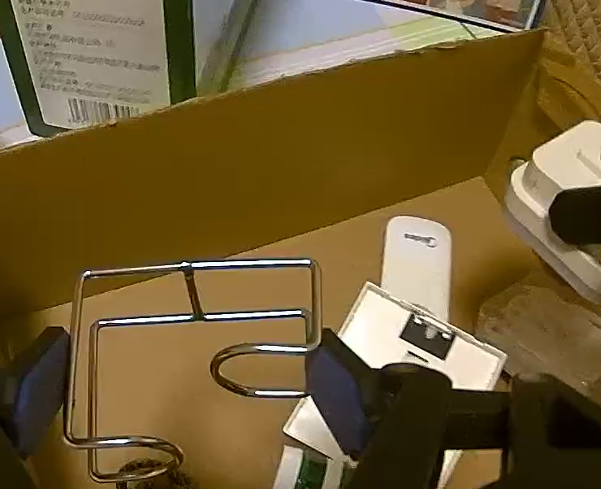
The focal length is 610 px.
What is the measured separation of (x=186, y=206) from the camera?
291mm

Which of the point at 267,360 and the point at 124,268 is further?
the point at 267,360

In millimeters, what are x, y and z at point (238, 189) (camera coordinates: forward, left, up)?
(299, 31, 27)

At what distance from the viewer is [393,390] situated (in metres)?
0.110

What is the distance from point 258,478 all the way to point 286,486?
0.031 m

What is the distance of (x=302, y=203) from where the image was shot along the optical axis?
0.336 metres

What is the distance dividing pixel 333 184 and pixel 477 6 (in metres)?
0.283

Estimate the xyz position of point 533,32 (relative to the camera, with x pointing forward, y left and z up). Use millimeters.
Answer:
(302, -132, 111)

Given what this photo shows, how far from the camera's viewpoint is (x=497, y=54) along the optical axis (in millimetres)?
301

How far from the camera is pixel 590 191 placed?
185 millimetres

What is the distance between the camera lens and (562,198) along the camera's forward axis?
0.195 meters

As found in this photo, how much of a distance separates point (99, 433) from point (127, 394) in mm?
26

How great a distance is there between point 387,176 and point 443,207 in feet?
0.193

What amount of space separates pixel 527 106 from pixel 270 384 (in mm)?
219

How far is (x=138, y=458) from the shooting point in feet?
0.916

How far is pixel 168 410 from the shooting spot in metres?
0.297

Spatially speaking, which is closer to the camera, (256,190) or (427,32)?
(256,190)

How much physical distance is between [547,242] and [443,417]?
0.459 feet

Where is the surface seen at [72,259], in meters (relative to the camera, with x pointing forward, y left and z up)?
(0.287, 0.113, -0.008)

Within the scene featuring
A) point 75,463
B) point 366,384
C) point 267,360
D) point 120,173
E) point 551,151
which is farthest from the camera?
point 267,360

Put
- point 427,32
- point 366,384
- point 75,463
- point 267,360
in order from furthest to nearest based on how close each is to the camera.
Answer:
point 427,32 > point 267,360 > point 75,463 > point 366,384

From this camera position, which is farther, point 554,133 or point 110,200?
point 554,133

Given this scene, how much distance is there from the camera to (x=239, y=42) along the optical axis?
1.444ft
